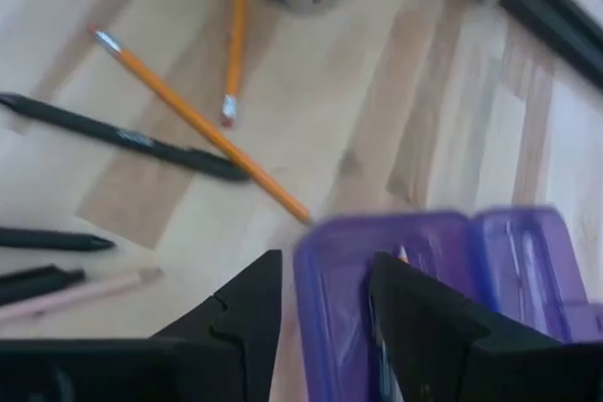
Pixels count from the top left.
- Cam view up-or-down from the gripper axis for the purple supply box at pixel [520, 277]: down
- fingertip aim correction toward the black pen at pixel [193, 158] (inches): 2.8 left / 0.1 up
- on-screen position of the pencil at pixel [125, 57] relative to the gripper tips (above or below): above
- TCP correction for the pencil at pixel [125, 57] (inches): 4.5 left / 2.4 up
